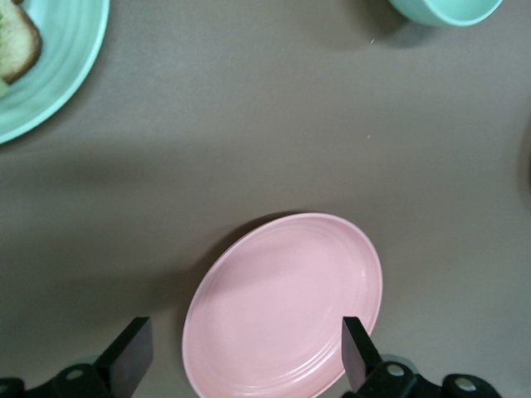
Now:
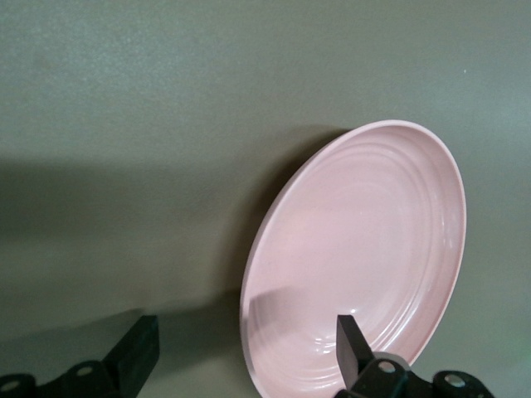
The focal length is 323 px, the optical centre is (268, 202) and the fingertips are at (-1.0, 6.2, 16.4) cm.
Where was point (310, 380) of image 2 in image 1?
[241, 387]
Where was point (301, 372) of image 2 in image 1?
[234, 382]
